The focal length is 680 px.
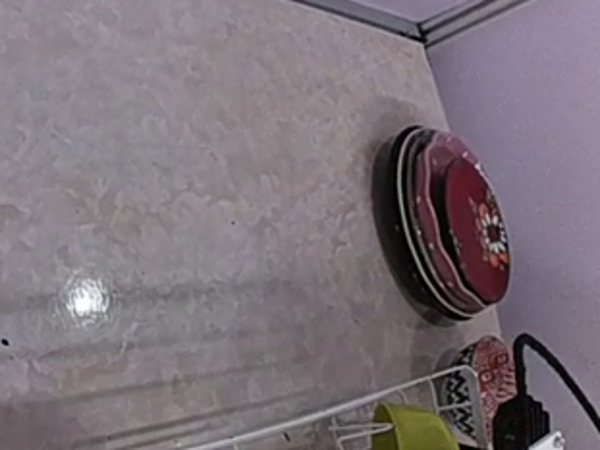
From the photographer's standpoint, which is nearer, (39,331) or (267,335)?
(39,331)

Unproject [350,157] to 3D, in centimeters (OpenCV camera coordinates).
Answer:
(5.1, -6.8, 69.0)

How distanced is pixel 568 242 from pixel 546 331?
0.126 metres

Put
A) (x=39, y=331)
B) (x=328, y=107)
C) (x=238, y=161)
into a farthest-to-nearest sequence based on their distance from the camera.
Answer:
(x=328, y=107), (x=238, y=161), (x=39, y=331)

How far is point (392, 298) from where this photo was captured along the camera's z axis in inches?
26.86

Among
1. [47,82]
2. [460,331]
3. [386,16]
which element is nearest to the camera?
[47,82]

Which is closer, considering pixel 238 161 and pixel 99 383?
pixel 99 383

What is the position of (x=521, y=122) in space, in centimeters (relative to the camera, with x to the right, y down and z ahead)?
(31.0, -14.0, 91.1)

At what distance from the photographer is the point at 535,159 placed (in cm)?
90.3

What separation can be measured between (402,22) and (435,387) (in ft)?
1.640

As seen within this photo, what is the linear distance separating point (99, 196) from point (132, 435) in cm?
16.1

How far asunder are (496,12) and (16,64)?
0.703 metres

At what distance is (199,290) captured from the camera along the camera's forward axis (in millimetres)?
492

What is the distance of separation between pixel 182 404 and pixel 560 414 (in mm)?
643

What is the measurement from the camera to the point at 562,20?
860 millimetres

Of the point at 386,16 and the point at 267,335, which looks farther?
the point at 386,16

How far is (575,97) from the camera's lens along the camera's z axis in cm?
86.0

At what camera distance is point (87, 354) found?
407 millimetres

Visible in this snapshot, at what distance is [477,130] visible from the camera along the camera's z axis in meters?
0.954

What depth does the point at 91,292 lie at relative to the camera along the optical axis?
0.421 m

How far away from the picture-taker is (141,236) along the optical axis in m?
0.465

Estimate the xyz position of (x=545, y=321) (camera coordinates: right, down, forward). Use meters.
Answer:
(0.342, 0.132, 0.904)

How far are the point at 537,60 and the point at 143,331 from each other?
27.04 inches
